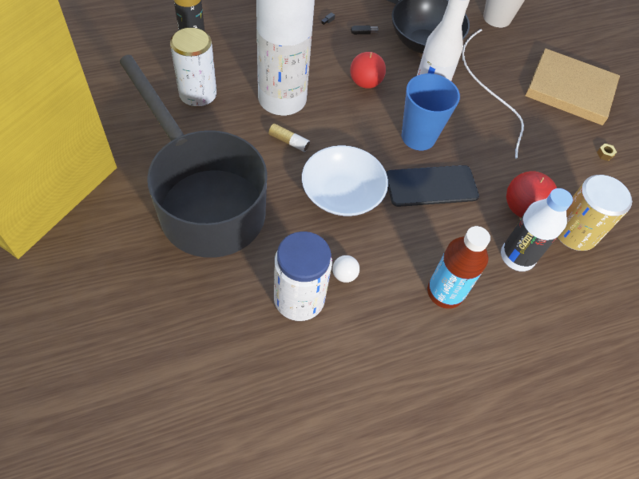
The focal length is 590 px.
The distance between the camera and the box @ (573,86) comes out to 1.107 m.
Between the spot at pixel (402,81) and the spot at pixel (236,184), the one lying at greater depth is the spot at pixel (402,81).
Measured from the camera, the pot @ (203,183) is 0.949 m away.
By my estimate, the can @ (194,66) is 0.955 m from the camera.
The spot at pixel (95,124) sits 0.856 m from the camera.
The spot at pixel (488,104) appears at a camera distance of 1.096 m.
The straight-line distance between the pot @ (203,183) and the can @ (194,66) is 0.191 m.
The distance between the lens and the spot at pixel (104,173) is 0.935 m.
